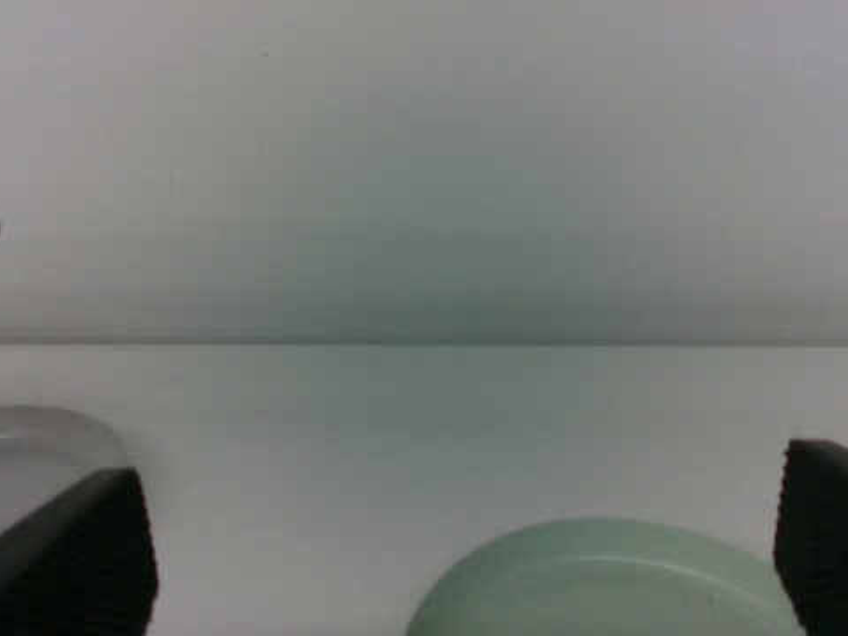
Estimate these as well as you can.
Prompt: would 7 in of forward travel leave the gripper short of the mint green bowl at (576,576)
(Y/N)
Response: Y

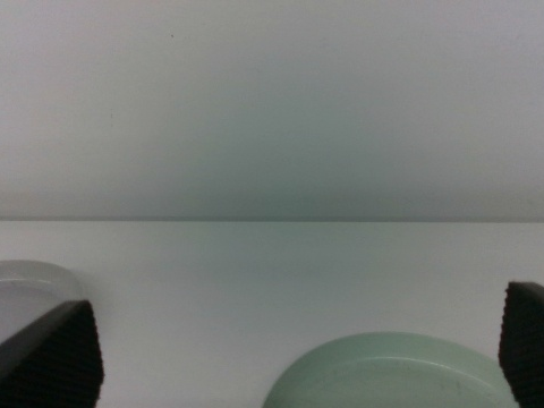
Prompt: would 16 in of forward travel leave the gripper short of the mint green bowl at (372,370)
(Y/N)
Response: N

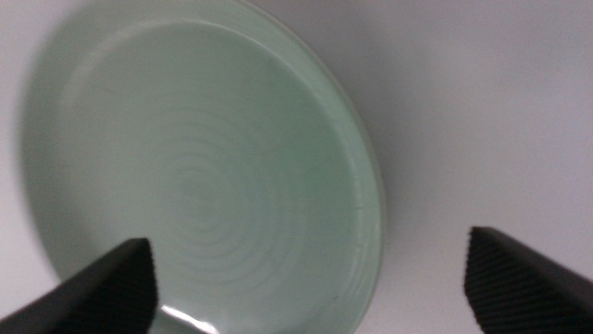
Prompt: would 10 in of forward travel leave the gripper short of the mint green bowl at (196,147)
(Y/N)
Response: N

